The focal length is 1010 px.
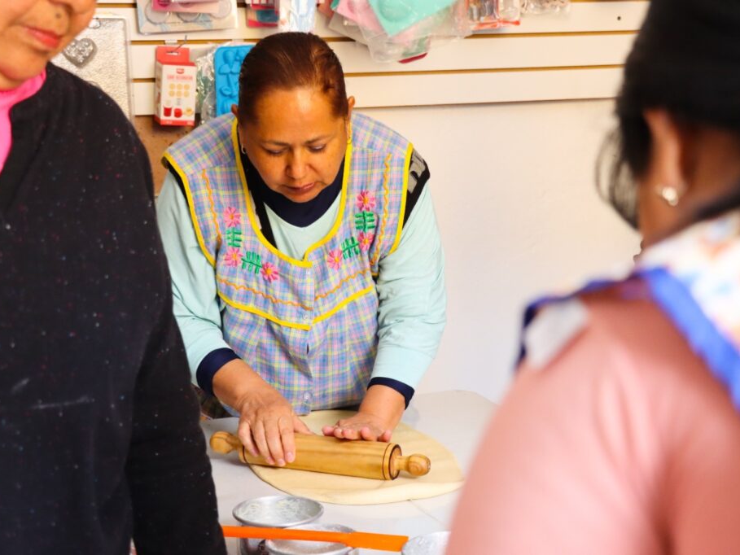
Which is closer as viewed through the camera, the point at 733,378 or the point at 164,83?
the point at 733,378

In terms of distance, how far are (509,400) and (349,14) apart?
217cm

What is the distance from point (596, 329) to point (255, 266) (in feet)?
5.06

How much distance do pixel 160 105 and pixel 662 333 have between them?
214 cm

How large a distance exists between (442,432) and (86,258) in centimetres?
118

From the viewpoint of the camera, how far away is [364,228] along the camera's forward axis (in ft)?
6.99

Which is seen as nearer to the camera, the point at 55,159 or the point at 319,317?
the point at 55,159

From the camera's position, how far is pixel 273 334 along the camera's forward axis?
2.11m

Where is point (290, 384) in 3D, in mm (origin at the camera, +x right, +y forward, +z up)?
(-168, 2125, -226)

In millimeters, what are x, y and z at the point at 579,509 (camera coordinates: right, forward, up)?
(126, 603, -140)

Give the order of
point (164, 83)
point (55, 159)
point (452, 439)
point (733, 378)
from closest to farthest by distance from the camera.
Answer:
point (733, 378) < point (55, 159) < point (452, 439) < point (164, 83)

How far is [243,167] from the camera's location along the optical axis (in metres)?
2.13

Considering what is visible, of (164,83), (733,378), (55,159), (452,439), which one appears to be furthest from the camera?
(164,83)

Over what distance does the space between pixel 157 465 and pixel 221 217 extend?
1.00m

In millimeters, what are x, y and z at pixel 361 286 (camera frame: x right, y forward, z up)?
(-19, 2143, -20)

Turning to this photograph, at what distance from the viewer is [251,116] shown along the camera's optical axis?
200cm

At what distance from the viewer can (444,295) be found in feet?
7.49

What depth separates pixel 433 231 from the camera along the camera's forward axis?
7.34ft

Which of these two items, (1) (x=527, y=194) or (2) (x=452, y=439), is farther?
(1) (x=527, y=194)

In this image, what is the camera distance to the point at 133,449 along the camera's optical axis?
115cm

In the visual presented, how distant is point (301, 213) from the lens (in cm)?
210

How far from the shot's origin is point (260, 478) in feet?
6.04

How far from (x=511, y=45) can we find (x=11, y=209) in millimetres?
2235
